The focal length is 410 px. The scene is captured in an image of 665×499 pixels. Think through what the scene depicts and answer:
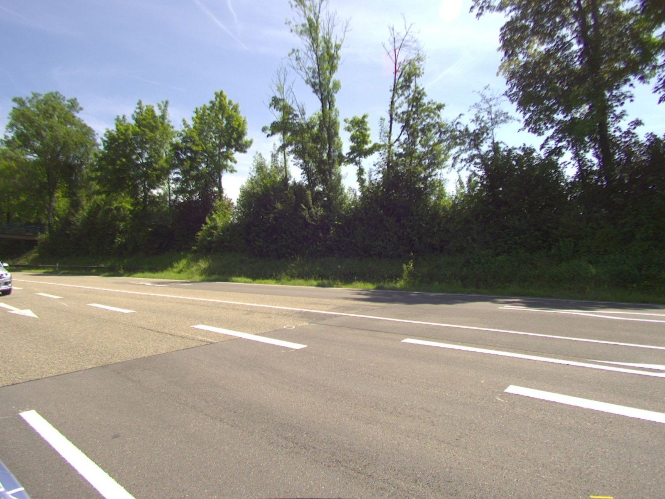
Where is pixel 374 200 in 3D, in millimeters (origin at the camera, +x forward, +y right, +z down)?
(23272, 2334, -2638)

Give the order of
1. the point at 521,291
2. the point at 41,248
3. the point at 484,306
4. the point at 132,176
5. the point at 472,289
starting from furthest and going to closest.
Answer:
the point at 41,248 > the point at 132,176 > the point at 472,289 > the point at 521,291 > the point at 484,306

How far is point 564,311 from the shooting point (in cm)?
1002

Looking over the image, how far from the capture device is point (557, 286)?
16090 millimetres

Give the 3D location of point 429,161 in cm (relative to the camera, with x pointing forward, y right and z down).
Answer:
(2244, 518, -456)

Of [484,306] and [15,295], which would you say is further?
[15,295]

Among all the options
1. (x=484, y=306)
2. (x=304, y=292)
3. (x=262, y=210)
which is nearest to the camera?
(x=484, y=306)

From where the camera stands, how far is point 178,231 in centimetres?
3418

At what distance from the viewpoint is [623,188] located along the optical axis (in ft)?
54.3

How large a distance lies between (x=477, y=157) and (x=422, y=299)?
9921 mm

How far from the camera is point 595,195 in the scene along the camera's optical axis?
17.2 m

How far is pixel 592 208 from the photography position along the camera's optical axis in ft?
56.6

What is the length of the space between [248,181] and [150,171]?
10.5m

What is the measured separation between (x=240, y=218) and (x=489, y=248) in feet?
56.0

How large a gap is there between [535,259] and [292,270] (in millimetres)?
12902

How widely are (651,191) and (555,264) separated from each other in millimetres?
4065

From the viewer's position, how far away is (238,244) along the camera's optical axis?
30.0m

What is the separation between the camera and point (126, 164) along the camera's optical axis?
114ft

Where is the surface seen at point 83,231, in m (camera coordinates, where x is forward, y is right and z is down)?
(43.93, -27.25, -1.90)

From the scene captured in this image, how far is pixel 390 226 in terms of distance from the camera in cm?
2197

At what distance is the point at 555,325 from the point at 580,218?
11672 mm

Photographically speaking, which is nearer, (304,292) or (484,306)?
(484,306)

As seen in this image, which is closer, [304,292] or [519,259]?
[304,292]
